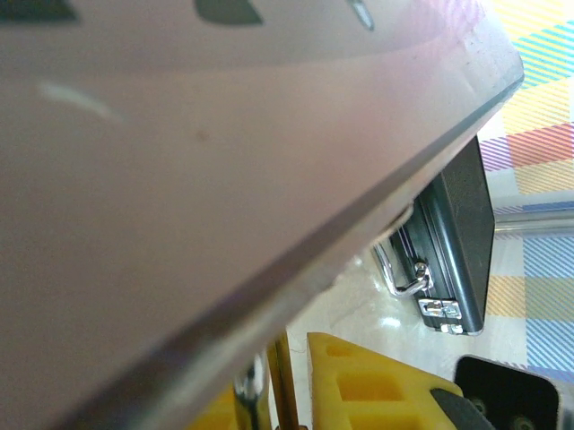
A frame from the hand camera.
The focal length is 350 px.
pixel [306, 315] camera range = 0.24 m
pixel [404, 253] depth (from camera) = 0.36 m
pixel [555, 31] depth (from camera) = 0.45 m
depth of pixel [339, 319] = 0.28 m
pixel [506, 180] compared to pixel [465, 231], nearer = pixel [465, 231]
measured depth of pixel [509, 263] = 0.74 m
